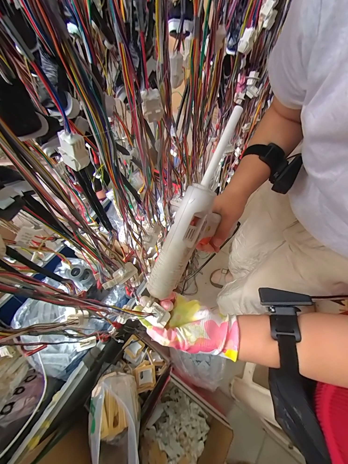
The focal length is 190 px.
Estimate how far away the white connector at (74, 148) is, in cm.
17.6
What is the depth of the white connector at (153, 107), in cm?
22.6
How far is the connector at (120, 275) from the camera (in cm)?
35.7
